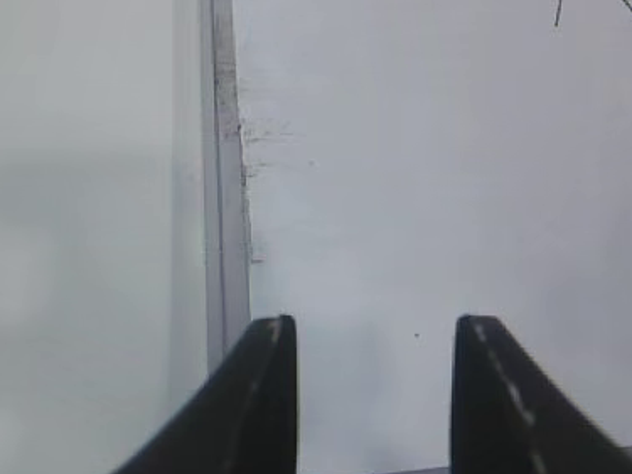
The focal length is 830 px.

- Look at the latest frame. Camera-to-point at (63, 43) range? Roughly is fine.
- 45 cm
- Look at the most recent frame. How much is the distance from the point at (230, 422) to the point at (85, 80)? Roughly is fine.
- 38 cm
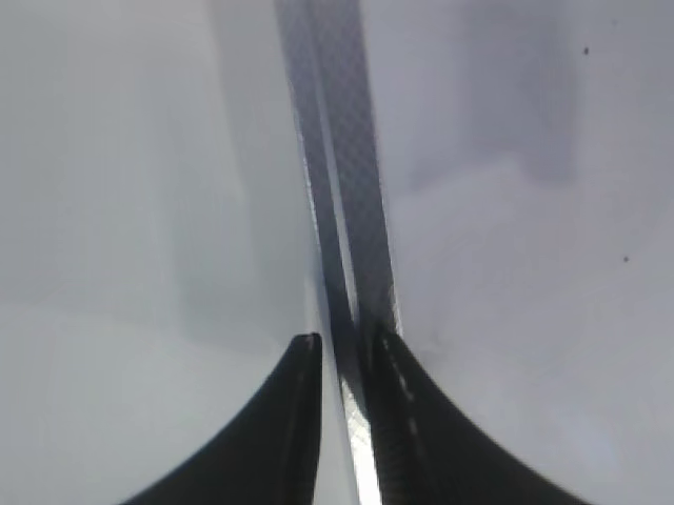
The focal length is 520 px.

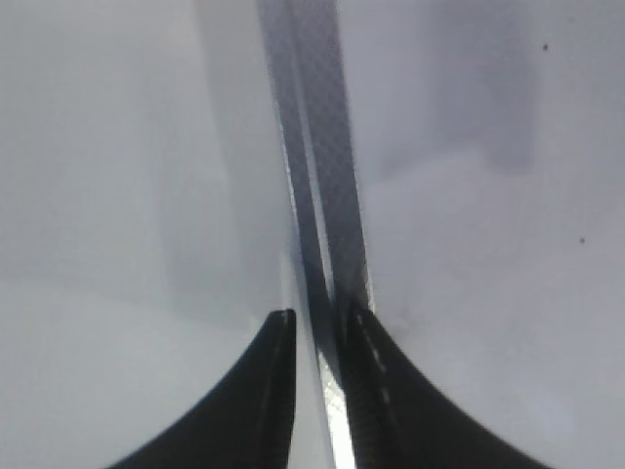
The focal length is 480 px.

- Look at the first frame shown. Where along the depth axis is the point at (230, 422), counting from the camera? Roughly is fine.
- 9 cm
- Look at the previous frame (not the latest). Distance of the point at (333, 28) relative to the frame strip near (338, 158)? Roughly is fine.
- 3 cm
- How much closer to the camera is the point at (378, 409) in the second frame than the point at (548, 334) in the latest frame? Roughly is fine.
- 3 cm
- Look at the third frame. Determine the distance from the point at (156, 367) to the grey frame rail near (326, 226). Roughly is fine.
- 7 cm
